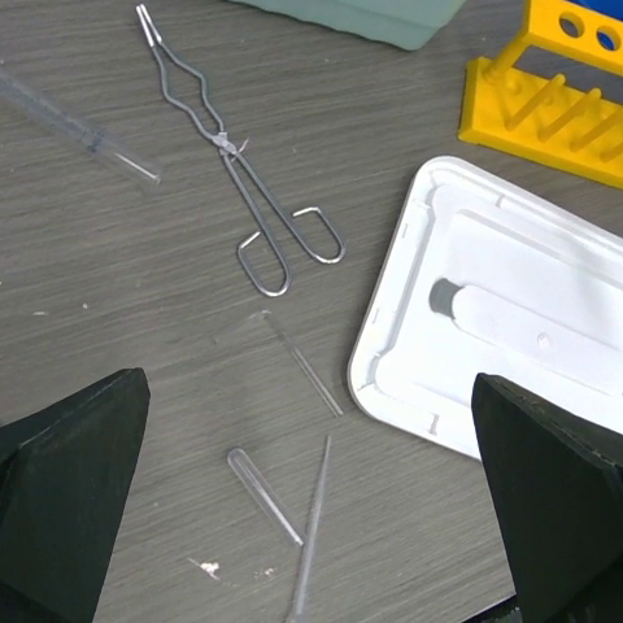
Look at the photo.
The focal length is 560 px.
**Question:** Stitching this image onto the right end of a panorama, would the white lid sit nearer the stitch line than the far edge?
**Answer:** no

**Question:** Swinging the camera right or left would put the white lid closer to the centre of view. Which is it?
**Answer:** right

